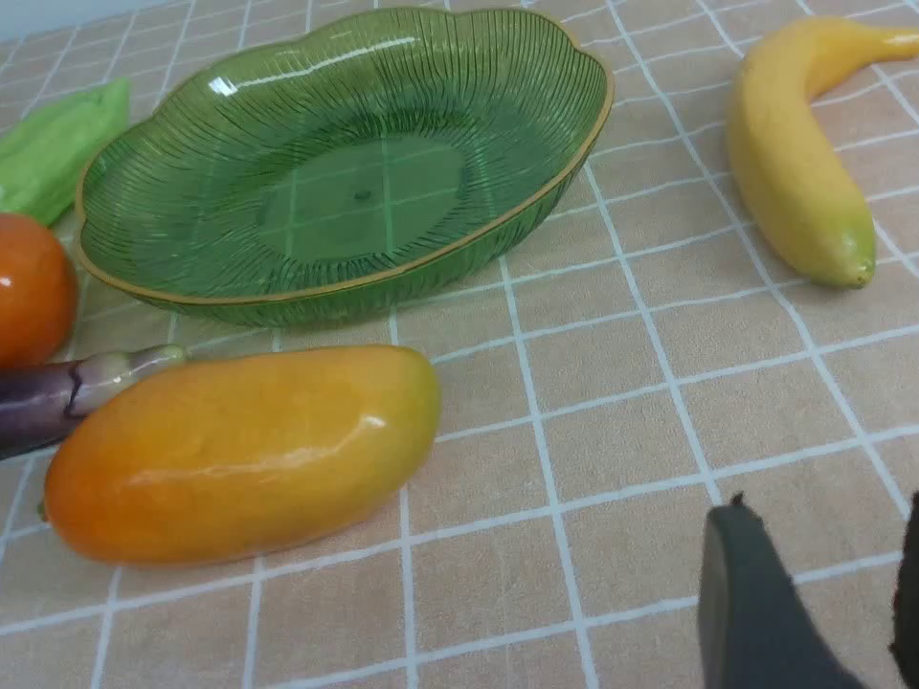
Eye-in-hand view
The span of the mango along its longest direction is 117 millimetres.
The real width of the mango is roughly 60 millimetres.
